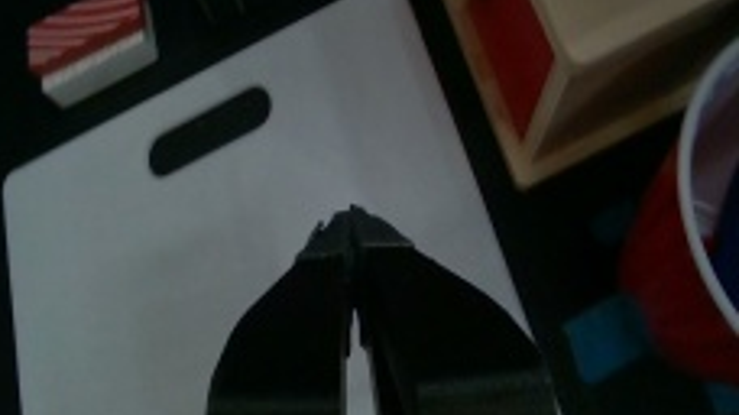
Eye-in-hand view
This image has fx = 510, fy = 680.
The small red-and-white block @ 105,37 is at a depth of 308 millimetres.
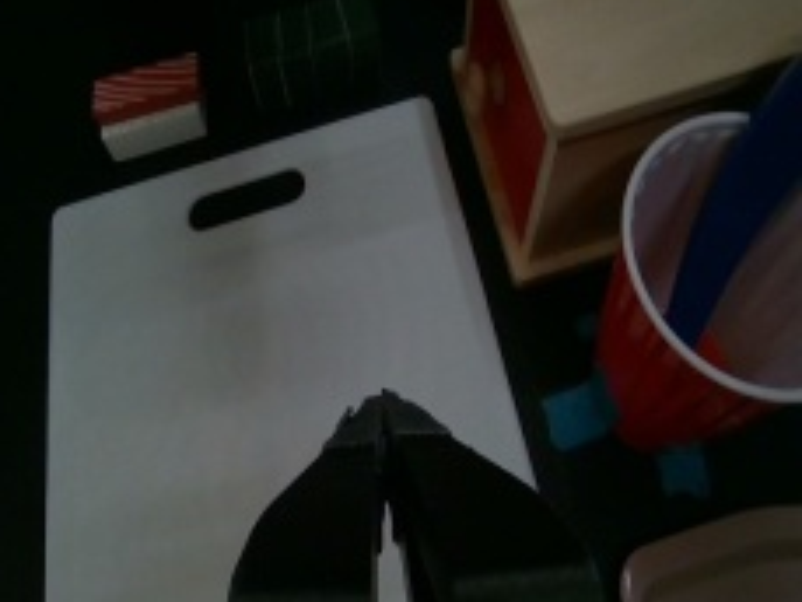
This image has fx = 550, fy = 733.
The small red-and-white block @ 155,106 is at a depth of 384 millimetres.
